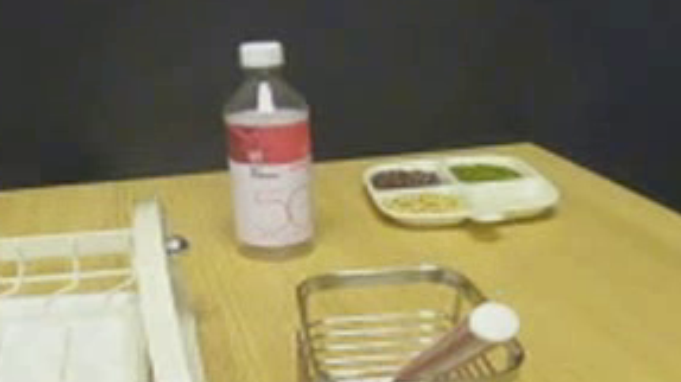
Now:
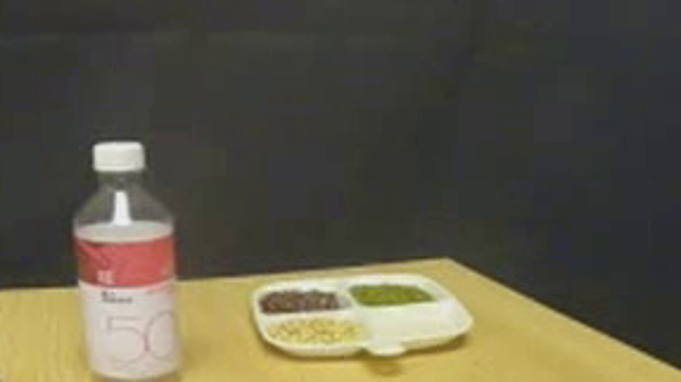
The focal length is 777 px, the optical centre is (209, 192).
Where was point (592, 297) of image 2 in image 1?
[658, 181]
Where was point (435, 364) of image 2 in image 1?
[529, 231]
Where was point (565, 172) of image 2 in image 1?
[632, 66]
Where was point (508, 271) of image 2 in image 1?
[586, 154]
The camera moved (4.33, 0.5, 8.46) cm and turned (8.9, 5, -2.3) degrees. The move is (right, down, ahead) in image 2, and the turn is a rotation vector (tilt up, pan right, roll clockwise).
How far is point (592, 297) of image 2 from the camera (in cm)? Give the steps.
Match in image 1: (658, 181)
Lens distortion: too large to triangulate
Estimated depth ~ 78.4 cm
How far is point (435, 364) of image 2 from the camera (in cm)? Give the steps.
Match in image 1: (529, 231)
Lens distortion: too large to triangulate
Estimated depth ~ 48.4 cm
